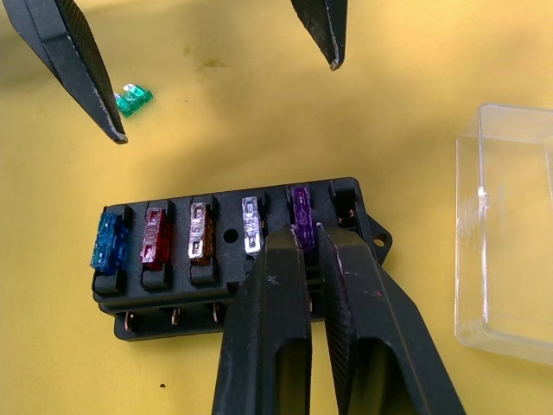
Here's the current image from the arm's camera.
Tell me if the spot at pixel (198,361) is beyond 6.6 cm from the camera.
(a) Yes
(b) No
(a)
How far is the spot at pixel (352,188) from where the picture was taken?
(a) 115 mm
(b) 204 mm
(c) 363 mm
(a)
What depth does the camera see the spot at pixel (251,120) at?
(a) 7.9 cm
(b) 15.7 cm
(b)
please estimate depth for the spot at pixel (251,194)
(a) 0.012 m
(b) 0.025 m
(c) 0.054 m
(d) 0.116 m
(d)
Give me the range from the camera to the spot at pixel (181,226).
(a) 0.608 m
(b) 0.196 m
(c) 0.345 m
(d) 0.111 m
(d)
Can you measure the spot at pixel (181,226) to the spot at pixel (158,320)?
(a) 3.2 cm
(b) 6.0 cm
(a)
